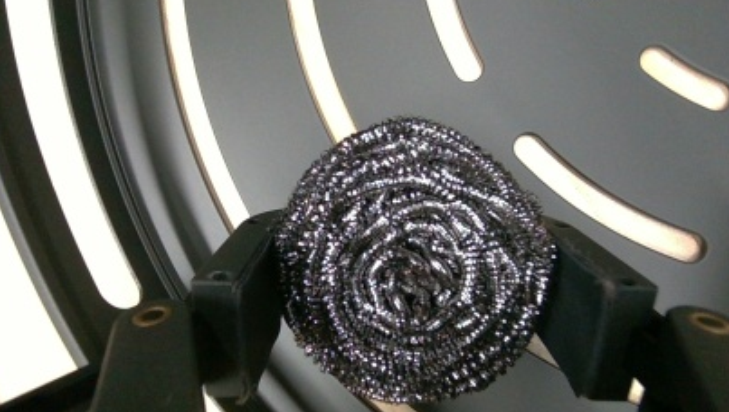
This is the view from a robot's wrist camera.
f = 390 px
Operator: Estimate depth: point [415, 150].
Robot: 66 mm.
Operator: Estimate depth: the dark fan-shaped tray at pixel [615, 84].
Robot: 109 mm.
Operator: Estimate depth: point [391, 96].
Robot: 116 mm.
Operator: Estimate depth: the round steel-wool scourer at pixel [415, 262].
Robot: 63 mm.
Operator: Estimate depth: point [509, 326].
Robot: 64 mm.
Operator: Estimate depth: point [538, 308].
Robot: 65 mm.
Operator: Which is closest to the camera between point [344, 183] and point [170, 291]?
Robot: Point [344, 183].
